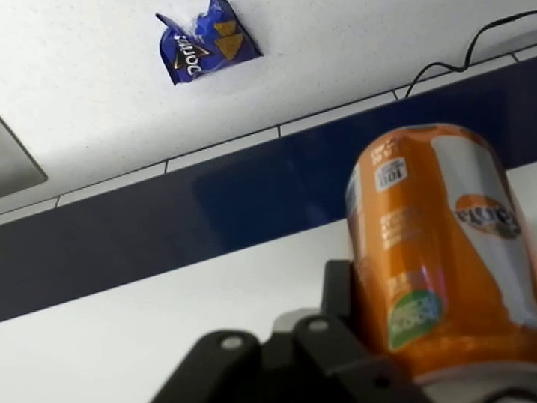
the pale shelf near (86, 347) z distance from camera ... 24.4 cm
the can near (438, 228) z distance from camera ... 14.1 cm
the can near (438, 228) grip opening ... 4.7 cm
